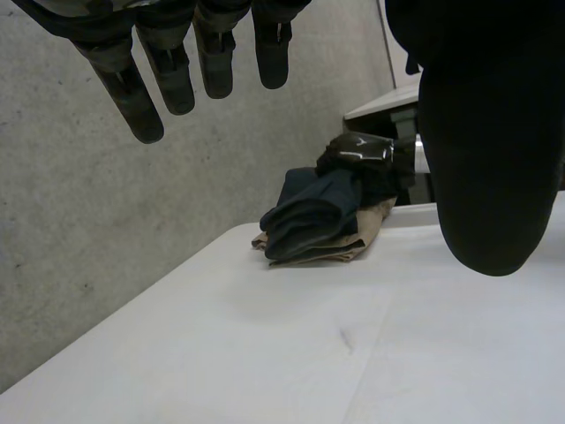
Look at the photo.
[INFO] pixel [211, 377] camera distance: 416 mm
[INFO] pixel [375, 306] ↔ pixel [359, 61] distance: 1884 mm
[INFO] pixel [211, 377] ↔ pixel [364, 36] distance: 2196 mm
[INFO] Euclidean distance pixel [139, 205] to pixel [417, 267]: 584 mm
